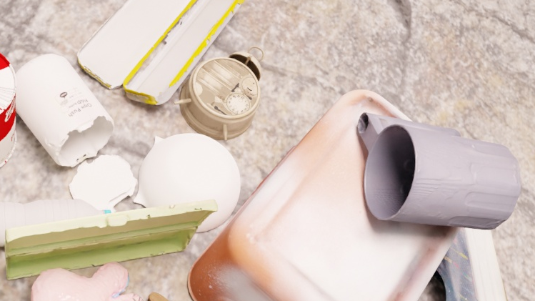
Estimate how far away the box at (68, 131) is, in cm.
68.3
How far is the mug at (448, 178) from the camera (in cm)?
59.0
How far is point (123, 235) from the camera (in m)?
0.60
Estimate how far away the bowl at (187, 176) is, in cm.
70.9
